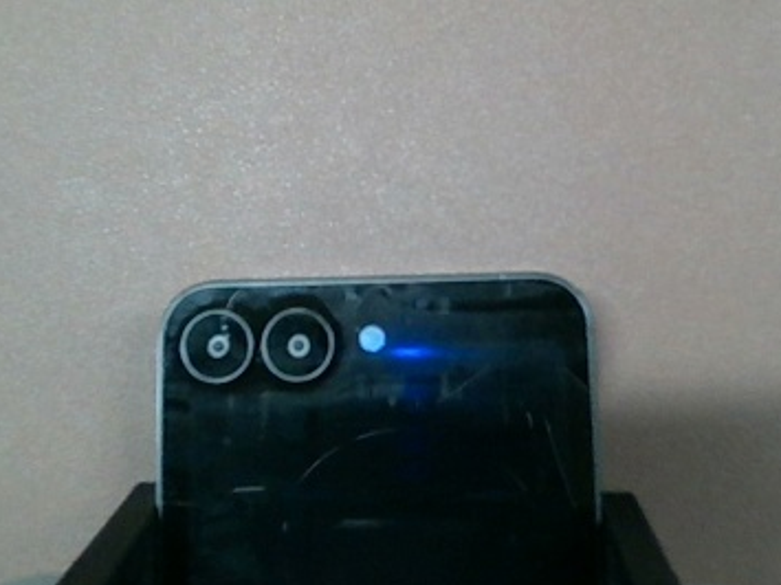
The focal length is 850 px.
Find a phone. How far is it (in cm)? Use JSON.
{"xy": [383, 504], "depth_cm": 14.5}
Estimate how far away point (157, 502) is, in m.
0.142
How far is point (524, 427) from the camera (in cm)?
14.6
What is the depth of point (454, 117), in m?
0.162
